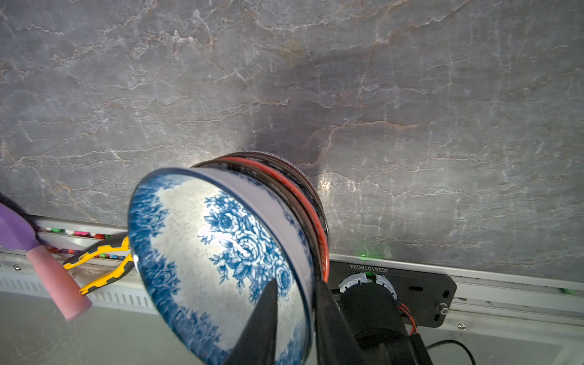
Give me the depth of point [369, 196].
0.213m

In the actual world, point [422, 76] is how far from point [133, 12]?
0.255m

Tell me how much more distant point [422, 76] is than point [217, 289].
0.032m

